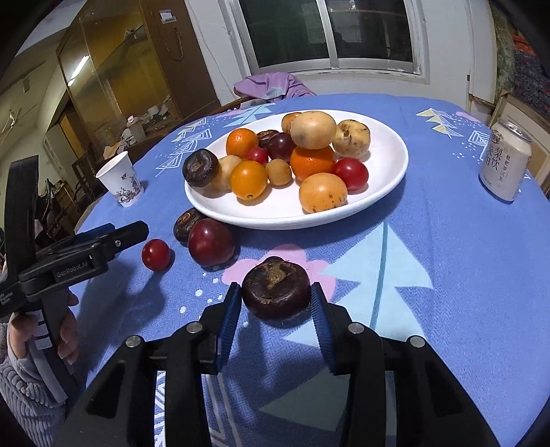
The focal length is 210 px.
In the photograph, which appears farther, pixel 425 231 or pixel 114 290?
pixel 114 290

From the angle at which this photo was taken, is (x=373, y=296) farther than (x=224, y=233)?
No

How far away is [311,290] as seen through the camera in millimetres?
119

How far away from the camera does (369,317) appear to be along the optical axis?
0.122 metres

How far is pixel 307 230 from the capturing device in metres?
0.180

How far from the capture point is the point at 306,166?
0.601ft

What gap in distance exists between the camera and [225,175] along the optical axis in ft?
0.707

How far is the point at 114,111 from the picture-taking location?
1.193 m

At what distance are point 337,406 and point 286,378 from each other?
0.037m

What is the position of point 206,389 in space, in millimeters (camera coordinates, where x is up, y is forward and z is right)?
(-105, 110, -47)

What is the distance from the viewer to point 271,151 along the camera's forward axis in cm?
23.3

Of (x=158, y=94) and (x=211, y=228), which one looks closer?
(x=211, y=228)

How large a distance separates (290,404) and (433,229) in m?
0.176

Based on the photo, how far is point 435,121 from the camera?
10.82 inches

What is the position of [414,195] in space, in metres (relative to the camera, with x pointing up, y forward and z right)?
(0.040, 0.180, 0.140)

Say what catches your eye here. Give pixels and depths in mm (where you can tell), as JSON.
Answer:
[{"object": "worktop", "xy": [447, 258], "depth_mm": 129}, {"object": "white plate", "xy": [385, 182]}, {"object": "dark fruit", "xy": [276, 287], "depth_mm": 116}]

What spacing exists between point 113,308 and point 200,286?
0.117 meters

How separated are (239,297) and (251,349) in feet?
0.137
